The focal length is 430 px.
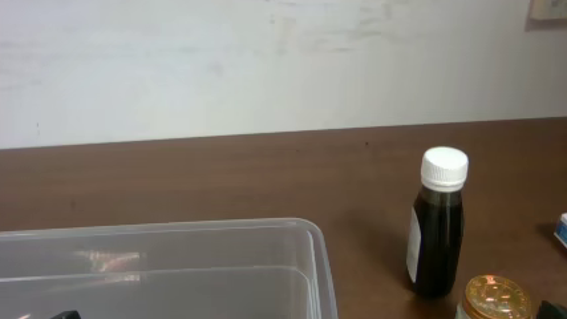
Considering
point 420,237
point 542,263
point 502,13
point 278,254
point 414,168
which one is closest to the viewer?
point 278,254

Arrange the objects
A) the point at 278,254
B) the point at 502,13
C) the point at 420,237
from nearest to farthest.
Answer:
1. the point at 278,254
2. the point at 420,237
3. the point at 502,13

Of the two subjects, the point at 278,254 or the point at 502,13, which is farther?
the point at 502,13

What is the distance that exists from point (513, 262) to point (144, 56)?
0.506 m

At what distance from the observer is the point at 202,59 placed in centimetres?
59.7

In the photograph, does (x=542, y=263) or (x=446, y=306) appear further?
(x=542, y=263)

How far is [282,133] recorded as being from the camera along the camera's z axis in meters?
0.629

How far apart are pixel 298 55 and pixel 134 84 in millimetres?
232

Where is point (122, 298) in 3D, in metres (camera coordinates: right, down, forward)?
(-0.107, 0.092, 0.285)

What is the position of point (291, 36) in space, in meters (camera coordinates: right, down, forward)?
(0.011, -0.164, 0.583)

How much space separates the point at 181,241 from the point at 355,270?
0.162 meters

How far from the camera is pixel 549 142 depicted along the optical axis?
54.7 centimetres

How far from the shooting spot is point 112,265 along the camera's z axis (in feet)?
0.890

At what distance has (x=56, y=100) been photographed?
24.35 inches

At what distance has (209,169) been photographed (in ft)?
1.783

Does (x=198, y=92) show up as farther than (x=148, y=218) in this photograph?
Yes

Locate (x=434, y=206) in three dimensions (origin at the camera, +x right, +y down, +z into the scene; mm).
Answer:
(101, 32, 285)

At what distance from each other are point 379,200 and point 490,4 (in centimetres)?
30.7

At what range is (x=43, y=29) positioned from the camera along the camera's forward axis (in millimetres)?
578

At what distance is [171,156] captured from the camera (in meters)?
0.586

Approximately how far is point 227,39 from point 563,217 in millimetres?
440

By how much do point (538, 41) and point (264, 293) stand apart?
51.8 centimetres

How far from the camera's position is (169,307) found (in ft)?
0.945
